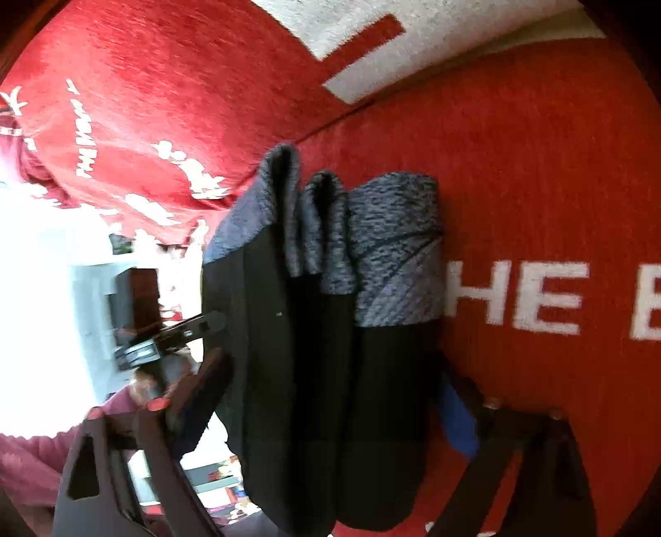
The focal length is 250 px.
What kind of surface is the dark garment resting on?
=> It is resting on red fabric with white lettering.
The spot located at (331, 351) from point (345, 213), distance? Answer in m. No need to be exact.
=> 0.06 meters
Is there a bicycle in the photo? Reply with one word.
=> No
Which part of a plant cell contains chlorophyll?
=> The chloroplasts
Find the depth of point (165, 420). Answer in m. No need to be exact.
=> 0.06 meters
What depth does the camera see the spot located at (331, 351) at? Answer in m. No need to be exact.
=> 0.10 meters
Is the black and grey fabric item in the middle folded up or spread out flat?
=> It is folded up.
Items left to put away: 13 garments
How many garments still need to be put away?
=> 13 garments
